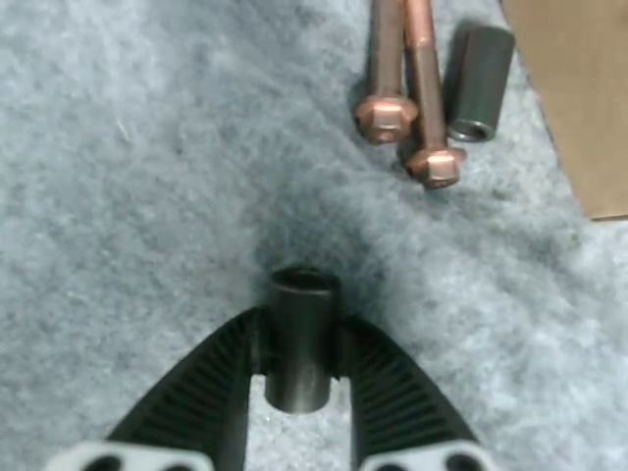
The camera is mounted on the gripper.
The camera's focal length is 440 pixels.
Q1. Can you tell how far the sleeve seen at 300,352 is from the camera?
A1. around 4.6in

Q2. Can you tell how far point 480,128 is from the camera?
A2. around 5.8in

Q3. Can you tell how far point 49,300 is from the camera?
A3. around 5.0in

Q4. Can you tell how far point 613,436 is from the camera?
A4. around 6.5in

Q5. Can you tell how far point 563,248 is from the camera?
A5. around 6.6in

